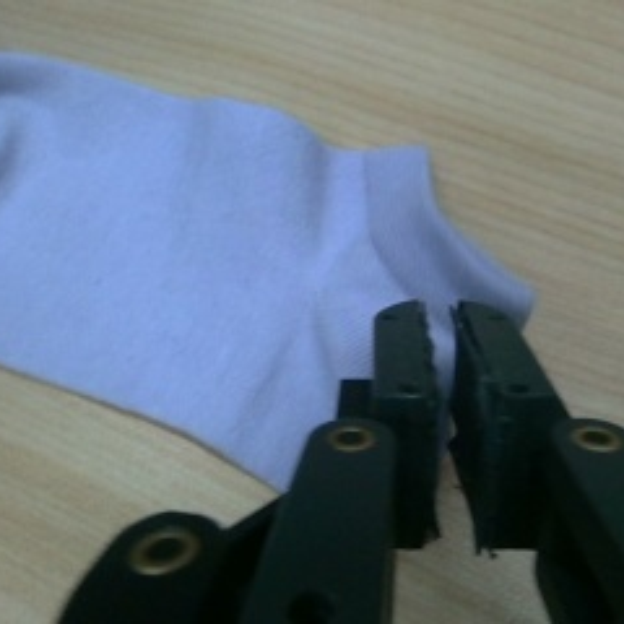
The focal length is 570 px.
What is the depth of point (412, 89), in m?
0.17
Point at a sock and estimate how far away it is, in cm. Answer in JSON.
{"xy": [123, 237], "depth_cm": 14.2}
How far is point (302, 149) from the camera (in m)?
0.15
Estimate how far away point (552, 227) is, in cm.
14.7
